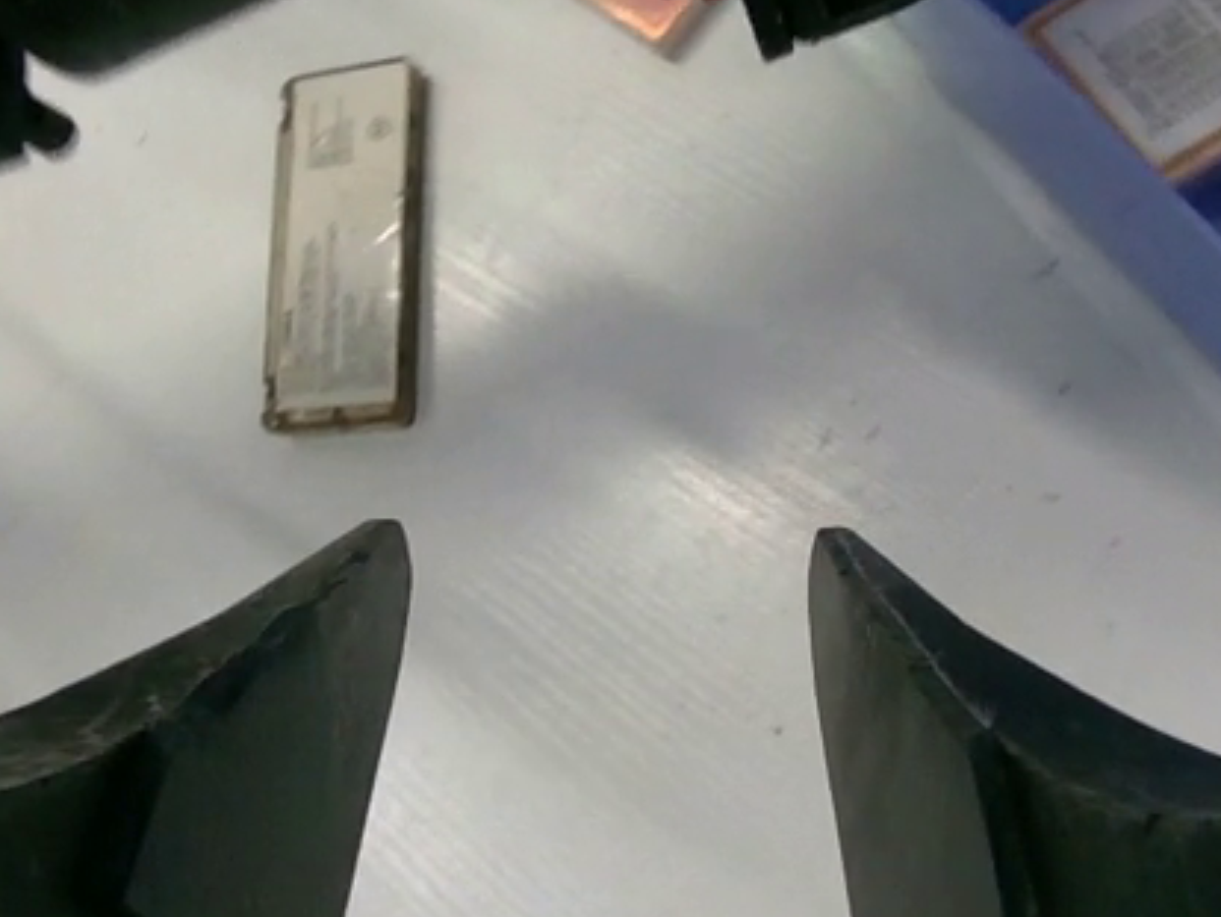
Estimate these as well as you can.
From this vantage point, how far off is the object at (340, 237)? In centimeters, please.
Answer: 39.0
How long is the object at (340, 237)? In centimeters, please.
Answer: 12.8
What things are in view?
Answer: A flat rectangular case with a pale label, part of a shiny copper-coloured object, part of a blue area with a bordered, printed panel, a pale surface, and dark gripper parts.
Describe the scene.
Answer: A dark gripper is open above a pale, shiny surface with soft shadows and a few small marks. A flat rectangular case lies at the upper left, and part of a copper-coloured item shows at the top edge. A blue area with a printed panel is in the upper right corner.
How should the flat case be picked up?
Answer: Gently, by its long sides.
